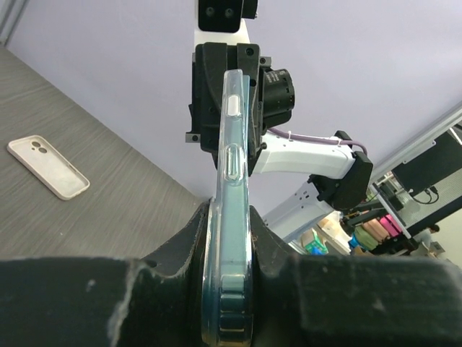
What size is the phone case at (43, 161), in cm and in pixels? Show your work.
Real size ≈ 15.4 cm
Edges: (20, 139), (79, 194)
Apparent size = √((79 − 20)² + (194 − 139)²) = 81 px
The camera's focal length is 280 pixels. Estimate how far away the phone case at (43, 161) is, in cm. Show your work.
Distance = focal length × real size ÷ apparent size = 280 × 15.4 ÷ 81 = 53.2 cm
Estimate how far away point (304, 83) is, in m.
0.74
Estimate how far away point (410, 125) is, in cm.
78.0
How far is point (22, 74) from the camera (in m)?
0.67
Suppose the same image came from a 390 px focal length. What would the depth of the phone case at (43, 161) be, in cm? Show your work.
Distance = focal length × real size ÷ apparent size = 390 × 15.4 ÷ 81 = 74.1 cm
